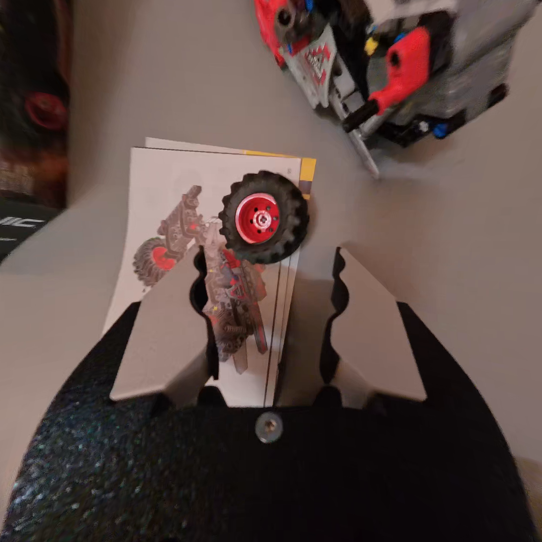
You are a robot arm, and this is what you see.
### I'd like to know the distance between the open instruction booklet @ (181, 181) and the red hub @ (264, 217). Report lengths in mm. A rough figure will do. Just the number.
74

### need distance pixel (148, 127) to pixel (109, 450)
Report lengths in mm. A rough figure will do. Just the number.
196

### what is distance of the open instruction booklet @ (181, 181) to the camera
Report lengths in mm. A rough figure will do. Just the number.
168

